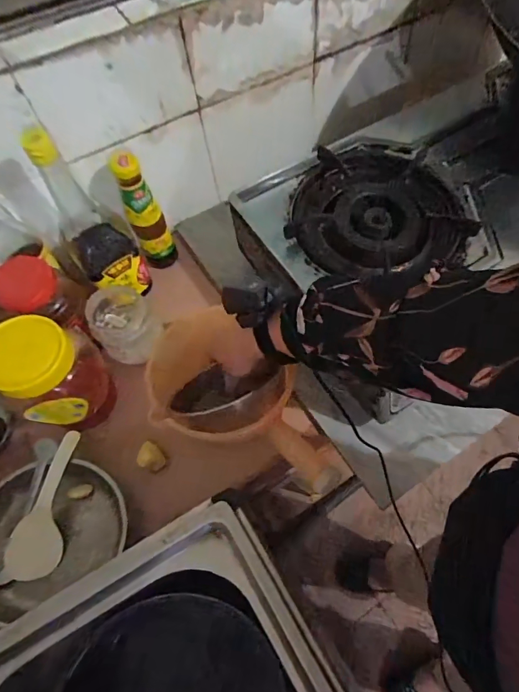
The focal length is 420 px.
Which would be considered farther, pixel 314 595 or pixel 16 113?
pixel 314 595

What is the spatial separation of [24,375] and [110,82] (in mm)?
363

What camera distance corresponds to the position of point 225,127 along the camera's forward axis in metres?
0.677

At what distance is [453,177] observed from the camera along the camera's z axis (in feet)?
1.907

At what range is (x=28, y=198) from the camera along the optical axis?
0.608 m

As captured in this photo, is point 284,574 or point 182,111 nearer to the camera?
point 182,111

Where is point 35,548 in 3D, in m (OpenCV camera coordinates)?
(-0.267, 0.248, 0.518)

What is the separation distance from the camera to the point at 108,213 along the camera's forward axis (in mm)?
665

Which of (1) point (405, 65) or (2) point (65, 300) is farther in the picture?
(1) point (405, 65)

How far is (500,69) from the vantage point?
653 mm

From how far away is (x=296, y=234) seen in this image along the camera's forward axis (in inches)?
21.92

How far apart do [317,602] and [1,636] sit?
80.1 centimetres

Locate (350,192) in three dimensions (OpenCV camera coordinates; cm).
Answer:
(12.9, -21.0, 59.3)

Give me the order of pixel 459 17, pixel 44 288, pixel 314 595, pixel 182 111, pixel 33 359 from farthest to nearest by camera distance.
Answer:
pixel 314 595 → pixel 459 17 → pixel 182 111 → pixel 44 288 → pixel 33 359

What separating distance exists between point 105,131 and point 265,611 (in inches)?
24.00

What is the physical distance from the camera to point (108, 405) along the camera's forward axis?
62.0 cm

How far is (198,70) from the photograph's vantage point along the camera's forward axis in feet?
1.975

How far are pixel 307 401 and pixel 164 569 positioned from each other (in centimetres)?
27.5

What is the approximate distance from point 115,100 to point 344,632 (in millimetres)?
1144

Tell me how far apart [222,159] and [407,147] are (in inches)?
11.38

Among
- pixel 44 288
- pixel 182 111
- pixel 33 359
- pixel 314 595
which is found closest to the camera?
pixel 33 359

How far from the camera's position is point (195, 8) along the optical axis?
0.553 meters

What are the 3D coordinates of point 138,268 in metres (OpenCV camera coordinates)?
(-0.172, -0.108, 0.651)
